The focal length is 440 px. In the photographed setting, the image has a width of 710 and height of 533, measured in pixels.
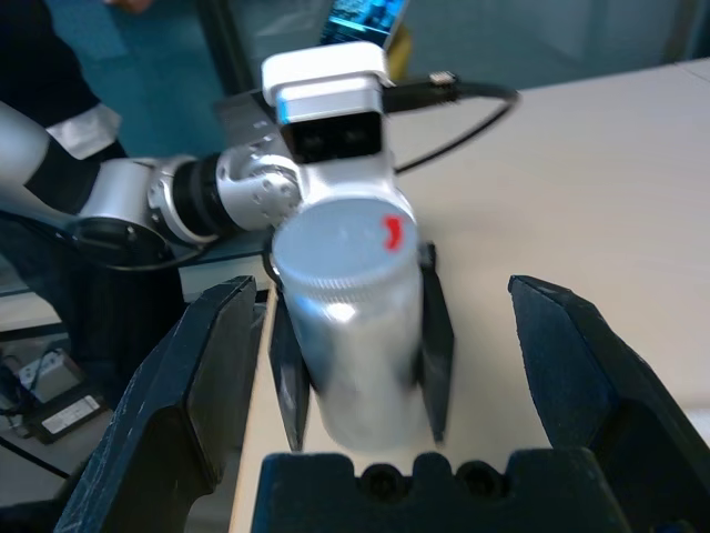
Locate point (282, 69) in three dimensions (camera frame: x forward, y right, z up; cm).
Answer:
(18.9, -2.8, 8.5)

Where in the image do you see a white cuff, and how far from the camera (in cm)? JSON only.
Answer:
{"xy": [90, 130], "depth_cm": 71.6}

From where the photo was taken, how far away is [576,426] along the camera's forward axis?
0.086 m

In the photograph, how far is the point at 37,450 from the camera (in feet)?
3.647

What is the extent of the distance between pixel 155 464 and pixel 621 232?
445 mm

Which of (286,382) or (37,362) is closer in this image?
(286,382)

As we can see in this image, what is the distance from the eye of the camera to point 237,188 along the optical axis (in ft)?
0.926

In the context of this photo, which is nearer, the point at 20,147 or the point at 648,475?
the point at 648,475

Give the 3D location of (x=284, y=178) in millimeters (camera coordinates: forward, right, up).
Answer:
(272, -39, 54)

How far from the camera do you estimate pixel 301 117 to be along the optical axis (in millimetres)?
183

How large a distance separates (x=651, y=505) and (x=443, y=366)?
0.105 meters

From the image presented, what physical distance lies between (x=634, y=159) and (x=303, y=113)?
0.478m

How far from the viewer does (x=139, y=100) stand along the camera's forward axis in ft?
3.309

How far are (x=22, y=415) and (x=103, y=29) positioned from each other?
0.944 m

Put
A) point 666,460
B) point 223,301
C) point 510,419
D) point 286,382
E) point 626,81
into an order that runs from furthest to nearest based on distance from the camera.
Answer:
point 626,81 > point 510,419 > point 286,382 > point 223,301 > point 666,460

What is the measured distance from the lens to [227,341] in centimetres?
10.2

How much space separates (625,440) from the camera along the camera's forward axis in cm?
7.6

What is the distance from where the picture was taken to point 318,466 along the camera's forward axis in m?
0.061
